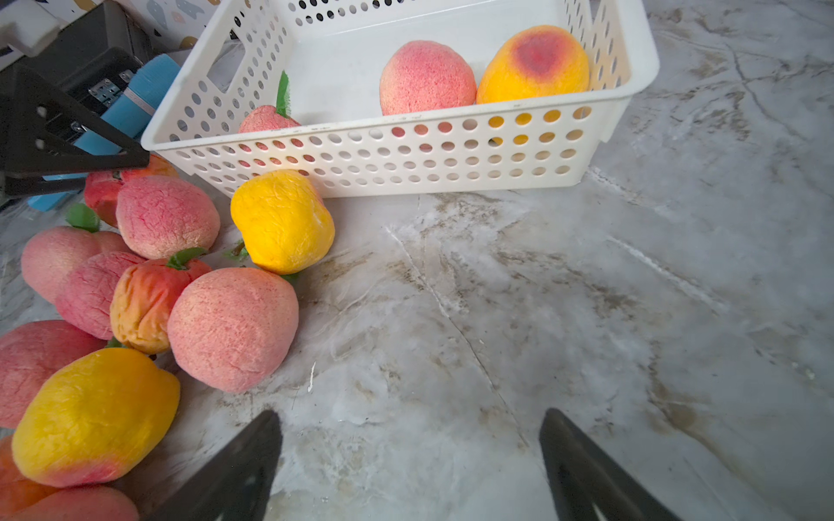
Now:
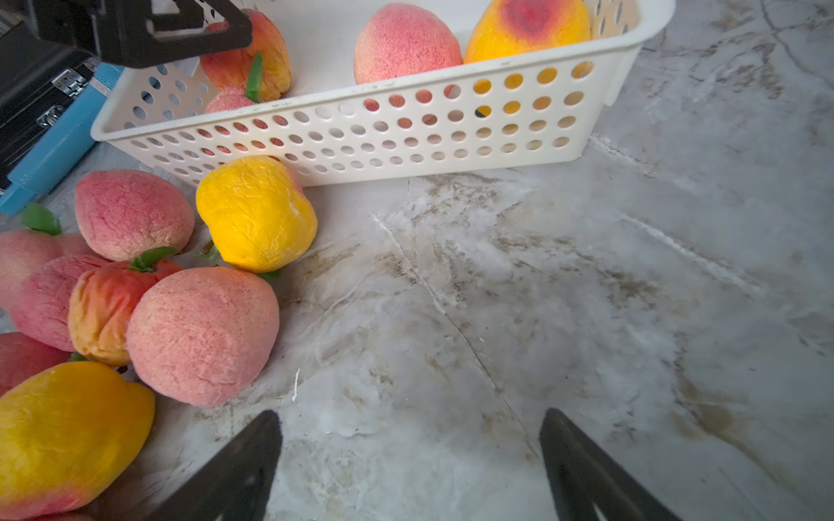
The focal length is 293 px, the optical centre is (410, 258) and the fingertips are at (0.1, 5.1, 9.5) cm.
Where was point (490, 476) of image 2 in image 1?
[485, 462]
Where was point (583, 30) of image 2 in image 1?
[583, 73]
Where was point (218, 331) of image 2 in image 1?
[249, 324]
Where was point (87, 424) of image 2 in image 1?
[127, 403]
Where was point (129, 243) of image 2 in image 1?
[163, 243]
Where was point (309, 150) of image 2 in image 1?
[337, 167]
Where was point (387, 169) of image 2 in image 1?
[405, 186]
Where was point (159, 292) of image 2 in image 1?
[200, 288]
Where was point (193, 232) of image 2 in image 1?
[217, 235]
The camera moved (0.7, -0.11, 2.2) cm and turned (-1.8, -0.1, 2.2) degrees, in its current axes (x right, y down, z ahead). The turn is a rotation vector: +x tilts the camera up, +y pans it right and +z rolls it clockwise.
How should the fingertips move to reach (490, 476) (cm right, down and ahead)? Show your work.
In image 1: (485, 462)
Lens distortion: small
Without the rotation = (485, 462) rotated by (1.8, 0.1, -2.2) degrees = (491, 446)
Parallax in y = 446 − 476 = -30 px
Pixels from centre = 446 − 258 = 188 px
Depth = (focal length × move down − pixels from centre × move ahead) ÷ parallax = (293 × (-0.11) − 188 × 2.2) ÷ (-30) = (-32.23 − 413.6) ÷ (-30) = -445.83 ÷ (-30) = 14.9 cm
Right of the camera ≈ 4.1 cm
Down from the camera ≈ 10.4 cm
From the fingertips = (right, down, depth) − fingertips = (4.1, 10.4, 14.9) − (0.1, 5.1, 9.5) = (4.0, 5.3, 5.4) cm
If I closed now, would that point be between the fingertips? no
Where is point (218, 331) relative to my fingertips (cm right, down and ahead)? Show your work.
In image 1: (249, 324)
Lens distortion: small
Without the rotation = (249, 324) rotated by (1.8, 0.1, -2.2) degrees = (253, 320)
Parallax in x = 253 − 218 = 35 px
Pixels from centre = 253 − 410 = -157 px
Depth = (focal length × move right − pixels from centre × move ahead) ÷ parallax = (293 × 0.7 − (-157) × 2.2) ÷ 35 = (205.1 − (-345.4)) ÷ 35 = 550.5 ÷ 35 = 15.7 cm
Right of the camera ≈ -10.3 cm
Down from the camera ≈ 3.7 cm
From the fingertips = (right, down, depth) − fingertips = (-10.3, 3.7, 15.7) − (0.1, 5.1, 9.5) = (-10.4, -1.4, 6.2) cm
If I closed now, would that point be between the fingertips? no
